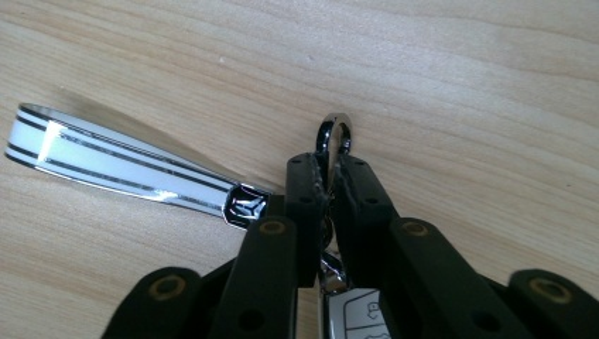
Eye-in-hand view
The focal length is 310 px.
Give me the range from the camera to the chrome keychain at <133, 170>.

Along the camera's viewing axis, the chrome keychain at <133, 170> is 11.3 cm out.

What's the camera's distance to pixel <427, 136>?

Along the camera's viewing axis, pixel <427, 136> is 11.7 cm out.

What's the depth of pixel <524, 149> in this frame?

Pixel <524, 149> sits 11.8 cm from the camera.

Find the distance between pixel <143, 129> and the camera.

Pixel <143, 129> appears at a camera distance of 11.5 cm.

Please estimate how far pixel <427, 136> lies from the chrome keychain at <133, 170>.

The chrome keychain at <133, 170> lies at a distance from pixel <427, 136> of about 11.1 cm.

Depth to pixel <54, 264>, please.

In camera coordinates, pixel <54, 264> has a depth of 11.9 cm.

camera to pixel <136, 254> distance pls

In camera coordinates, pixel <136, 254> has a depth of 11.9 cm.

